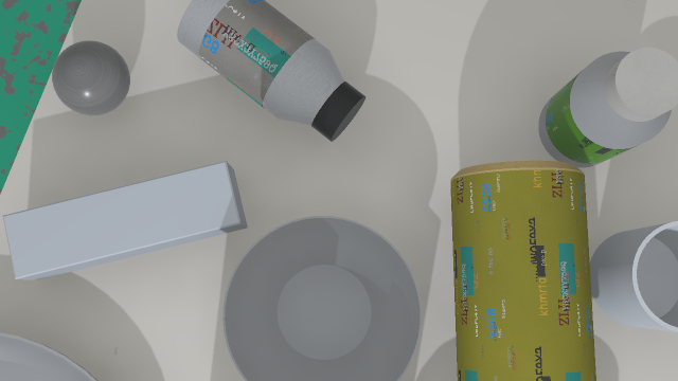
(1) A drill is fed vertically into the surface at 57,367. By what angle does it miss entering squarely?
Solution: 38°
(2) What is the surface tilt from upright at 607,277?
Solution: 0°
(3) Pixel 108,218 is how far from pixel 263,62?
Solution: 11.2 centimeters
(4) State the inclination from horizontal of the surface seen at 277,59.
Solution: 6°
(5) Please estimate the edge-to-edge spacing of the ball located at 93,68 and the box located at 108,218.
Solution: 4.3 centimeters
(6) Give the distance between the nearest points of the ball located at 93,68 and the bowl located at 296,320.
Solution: 11.0 centimeters
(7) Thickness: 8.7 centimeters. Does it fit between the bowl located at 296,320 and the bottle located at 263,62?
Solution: no
